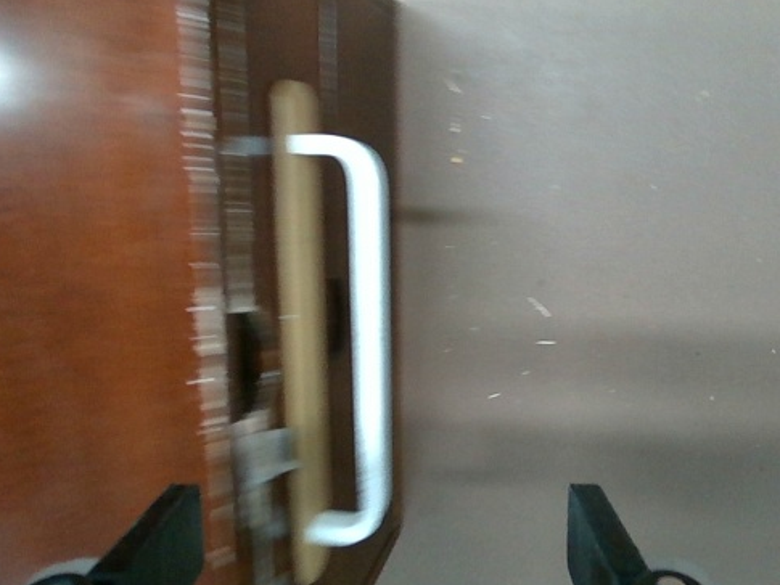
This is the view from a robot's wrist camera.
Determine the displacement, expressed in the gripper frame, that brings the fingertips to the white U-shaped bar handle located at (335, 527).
Left: 26 mm; down: 48 mm; forward: 80 mm.
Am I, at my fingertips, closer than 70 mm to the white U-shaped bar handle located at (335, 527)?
No.
